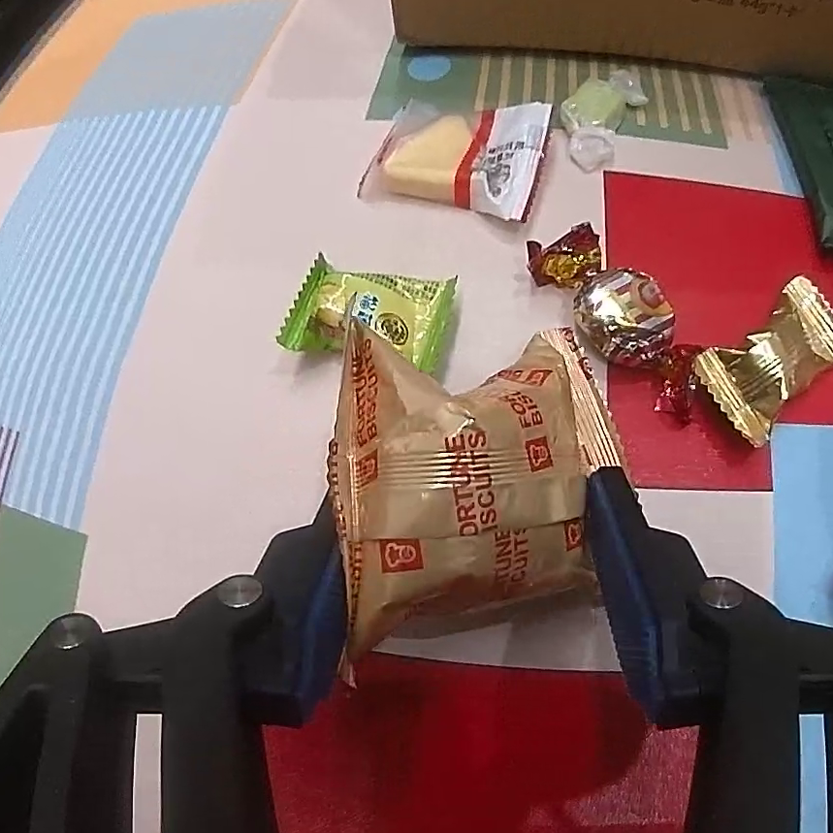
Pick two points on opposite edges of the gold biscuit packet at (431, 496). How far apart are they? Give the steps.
Real span ≈ 4.4 cm
Edges: (331, 491), (583, 504)
Apparent span = √((583 − 331)² + (504 − 491)²) = 252 px
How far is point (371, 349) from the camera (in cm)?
10.2
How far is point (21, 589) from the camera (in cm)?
12.8
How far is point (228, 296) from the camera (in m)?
0.17
